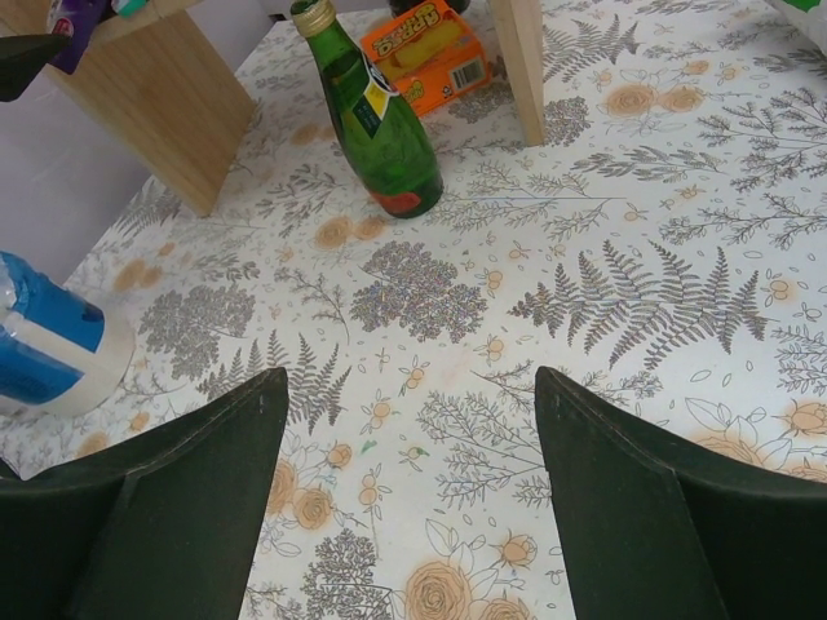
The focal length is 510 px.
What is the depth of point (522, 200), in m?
0.42
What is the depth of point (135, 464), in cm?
7.8
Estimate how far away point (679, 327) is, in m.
0.32
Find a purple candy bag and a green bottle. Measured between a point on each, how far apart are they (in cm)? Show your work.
Purple candy bag: at (67, 25), depth: about 36.5 cm
Green bottle: at (389, 151), depth: about 39.4 cm
Difference across the image: about 24.8 cm
Depth difference = 39.4 - 36.5 = 2.9 cm
Total distance = sqrt(difference across the image^2 + depth difference^2) = sqrt(24.8^2 + 2.9^2) = 25.0 cm
